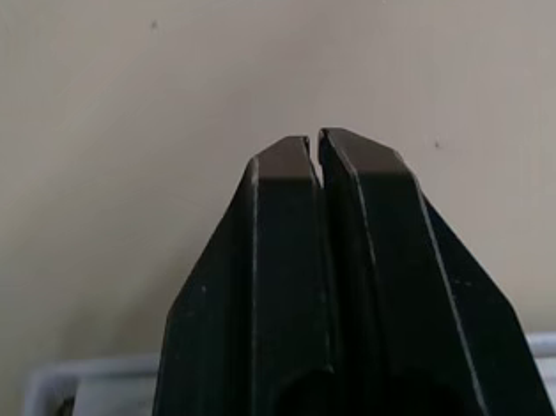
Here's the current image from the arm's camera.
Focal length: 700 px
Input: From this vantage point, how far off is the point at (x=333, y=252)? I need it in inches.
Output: 2.9 inches
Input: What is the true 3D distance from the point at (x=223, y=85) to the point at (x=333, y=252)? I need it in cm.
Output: 10.9 centimeters
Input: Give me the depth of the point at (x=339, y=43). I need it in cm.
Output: 18.4 centimeters
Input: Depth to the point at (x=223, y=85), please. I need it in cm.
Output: 17.4 centimeters
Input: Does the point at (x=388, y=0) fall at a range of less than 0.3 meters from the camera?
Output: Yes
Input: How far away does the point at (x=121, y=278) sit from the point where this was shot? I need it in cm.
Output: 15.1 centimeters
